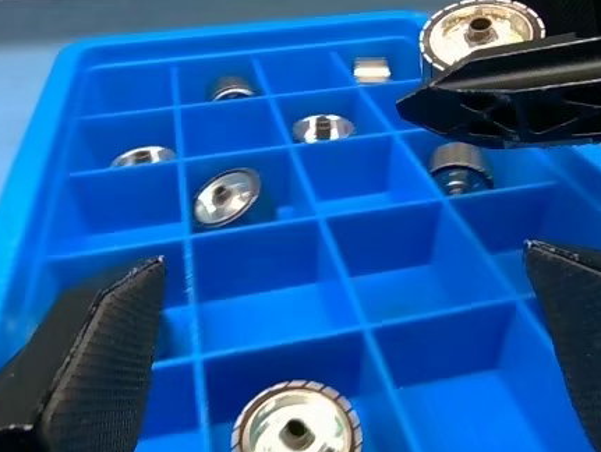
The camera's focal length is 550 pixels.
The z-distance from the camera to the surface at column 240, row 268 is 21.9 centimetres.
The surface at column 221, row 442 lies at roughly 17.1 centimetres from the camera.
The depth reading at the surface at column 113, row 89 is 31.7 centimetres.
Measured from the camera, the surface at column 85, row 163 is 26.9 centimetres away.
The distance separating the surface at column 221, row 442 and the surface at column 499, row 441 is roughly 8.7 centimetres.
